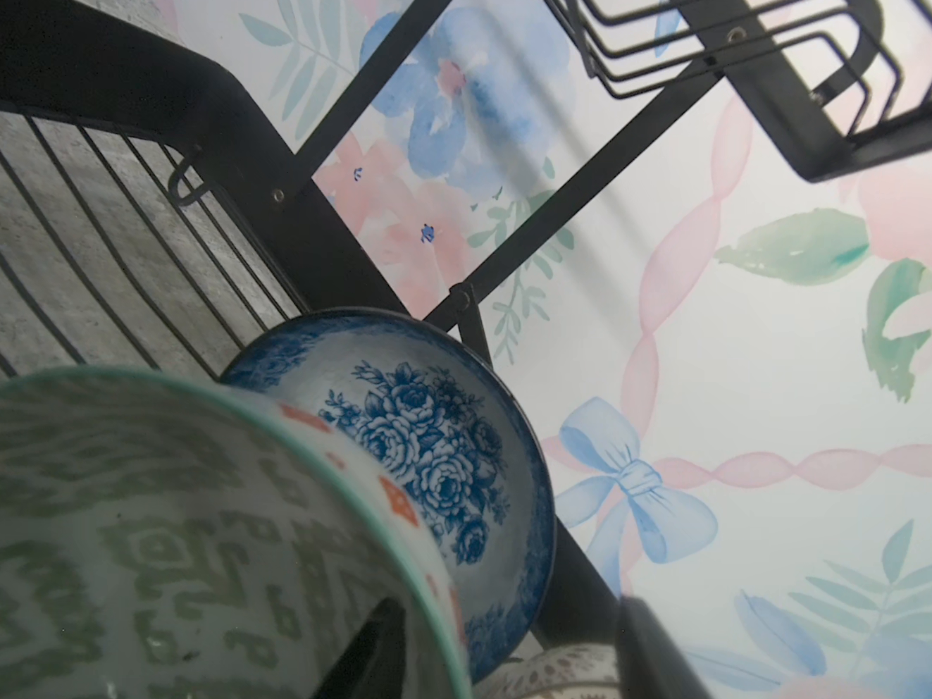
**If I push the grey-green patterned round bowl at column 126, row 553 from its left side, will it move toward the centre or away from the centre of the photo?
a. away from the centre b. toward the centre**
b

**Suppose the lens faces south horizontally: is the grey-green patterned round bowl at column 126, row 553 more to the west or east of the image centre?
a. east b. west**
a

